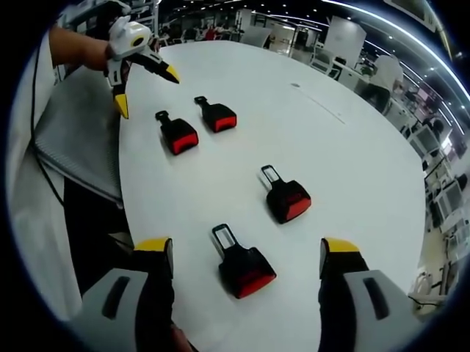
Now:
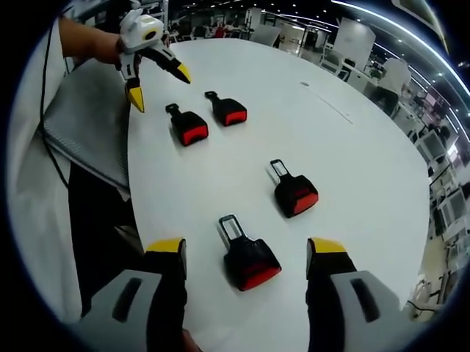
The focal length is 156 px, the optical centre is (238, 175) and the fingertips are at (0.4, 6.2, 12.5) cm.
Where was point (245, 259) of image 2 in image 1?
[240, 268]
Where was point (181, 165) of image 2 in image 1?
[172, 174]
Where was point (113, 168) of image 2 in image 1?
[105, 180]
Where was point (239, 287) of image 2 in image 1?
[235, 294]
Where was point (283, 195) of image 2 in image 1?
[276, 201]
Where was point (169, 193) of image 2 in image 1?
[161, 202]
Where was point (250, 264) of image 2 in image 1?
[244, 272]
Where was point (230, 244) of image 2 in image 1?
[224, 253]
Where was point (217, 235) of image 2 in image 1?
[211, 244]
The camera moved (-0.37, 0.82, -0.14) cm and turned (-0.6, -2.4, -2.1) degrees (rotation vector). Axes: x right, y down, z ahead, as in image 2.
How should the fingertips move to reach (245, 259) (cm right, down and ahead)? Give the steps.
In image 1: (240, 268)
Lens distortion: too large to triangulate
Depth by eye: about 14.6 cm
Right of the camera: about 0.7 cm
Down from the camera: about 8.8 cm
Offset = (right, down, depth) - fingertips = (0.7, 8.8, 14.6) - (0.4, 6.2, 12.5) = (0.3, 2.6, 2.1) cm
Is that point where the fingertips would close? no
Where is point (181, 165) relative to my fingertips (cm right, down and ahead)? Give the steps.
In image 1: (172, 174)
Lens distortion: small
Corrected for the turn = (172, 174) rotated by (0.6, 2.4, 2.1) degrees = (180, 170)
Shift in y = 170 - 165 = 5 px, too small to triangulate
Depth by eye: about 23.5 cm
Right of the camera: about -9.0 cm
Down from the camera: about -1.7 cm
Offset = (right, down, depth) - fingertips = (-9.0, -1.7, 23.5) - (0.4, 6.2, 12.5) = (-9.4, -7.9, 11.0) cm
Is that point where the fingertips would close? no
